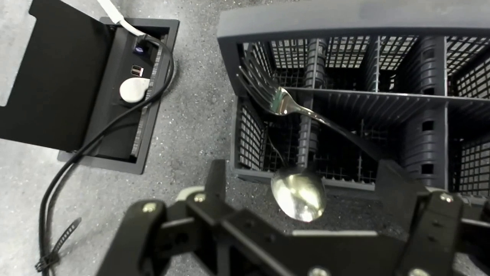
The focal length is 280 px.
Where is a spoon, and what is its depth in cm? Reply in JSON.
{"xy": [300, 196], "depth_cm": 19.5}
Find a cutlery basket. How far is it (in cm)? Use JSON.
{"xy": [356, 100], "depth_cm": 23.1}
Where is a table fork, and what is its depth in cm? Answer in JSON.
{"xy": [286, 103], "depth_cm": 22.2}
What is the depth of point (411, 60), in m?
0.268
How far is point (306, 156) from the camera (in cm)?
22.9
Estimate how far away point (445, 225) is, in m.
0.091
